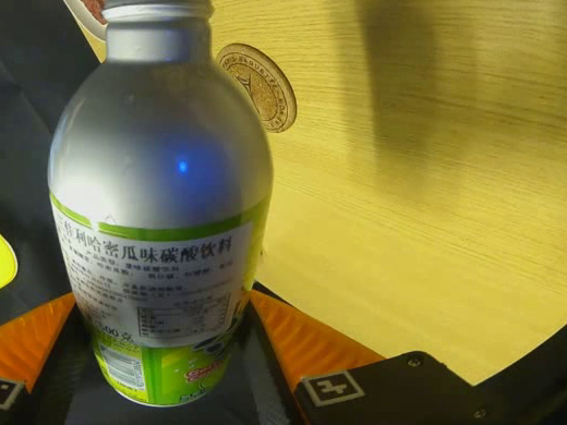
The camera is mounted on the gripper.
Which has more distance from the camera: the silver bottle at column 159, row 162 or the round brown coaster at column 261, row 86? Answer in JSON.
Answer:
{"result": "round brown coaster"}
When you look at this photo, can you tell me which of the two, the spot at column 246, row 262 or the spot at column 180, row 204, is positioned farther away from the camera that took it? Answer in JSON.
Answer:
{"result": "spot at column 246, row 262"}
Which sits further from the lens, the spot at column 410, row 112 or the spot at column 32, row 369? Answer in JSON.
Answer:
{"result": "spot at column 410, row 112"}
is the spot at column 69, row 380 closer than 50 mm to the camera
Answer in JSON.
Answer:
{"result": false}
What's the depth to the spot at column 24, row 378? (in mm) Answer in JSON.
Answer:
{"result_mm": 71}
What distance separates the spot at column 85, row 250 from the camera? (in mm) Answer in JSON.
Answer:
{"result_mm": 80}
